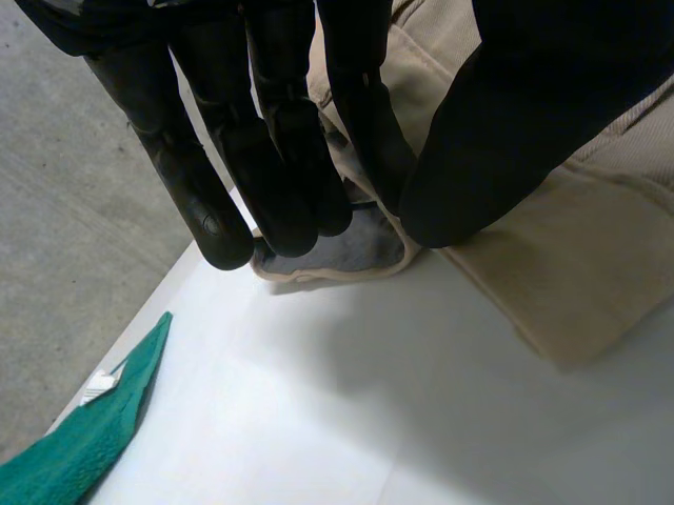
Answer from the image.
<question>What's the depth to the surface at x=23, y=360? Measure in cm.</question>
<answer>49.7 cm</answer>
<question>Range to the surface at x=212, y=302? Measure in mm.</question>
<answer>315 mm</answer>
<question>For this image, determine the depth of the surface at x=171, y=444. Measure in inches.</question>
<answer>8.4 in</answer>
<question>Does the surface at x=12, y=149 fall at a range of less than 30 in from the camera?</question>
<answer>yes</answer>
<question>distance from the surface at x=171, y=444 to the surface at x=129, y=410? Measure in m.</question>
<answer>0.059 m</answer>
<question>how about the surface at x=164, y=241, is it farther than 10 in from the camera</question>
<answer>yes</answer>
